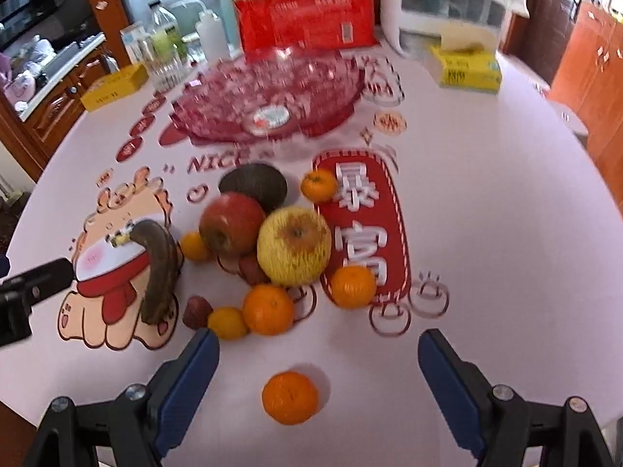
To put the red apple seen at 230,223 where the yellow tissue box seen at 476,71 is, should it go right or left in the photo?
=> right
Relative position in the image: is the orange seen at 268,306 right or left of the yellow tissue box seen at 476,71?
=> left
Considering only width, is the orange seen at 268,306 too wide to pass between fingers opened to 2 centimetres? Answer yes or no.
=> yes
